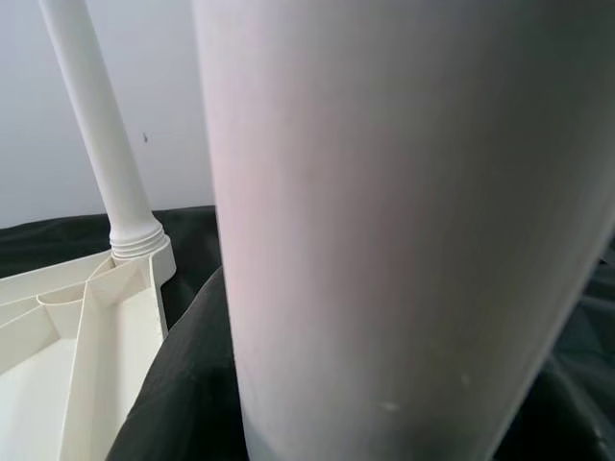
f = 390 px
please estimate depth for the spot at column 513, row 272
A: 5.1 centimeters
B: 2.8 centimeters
A: 5.1 centimeters
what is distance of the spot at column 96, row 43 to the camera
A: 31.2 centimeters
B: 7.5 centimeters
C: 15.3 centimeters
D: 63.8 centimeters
A: 31.2 centimeters
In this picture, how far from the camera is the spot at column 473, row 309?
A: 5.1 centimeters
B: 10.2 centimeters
A: 5.1 centimeters
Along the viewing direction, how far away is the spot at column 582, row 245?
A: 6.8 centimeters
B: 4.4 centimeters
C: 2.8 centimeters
A: 6.8 centimeters
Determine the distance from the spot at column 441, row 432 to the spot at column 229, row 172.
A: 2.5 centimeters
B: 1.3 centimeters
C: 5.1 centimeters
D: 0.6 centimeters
C: 5.1 centimeters
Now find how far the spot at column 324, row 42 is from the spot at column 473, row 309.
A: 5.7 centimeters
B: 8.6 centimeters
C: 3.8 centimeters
C: 3.8 centimeters
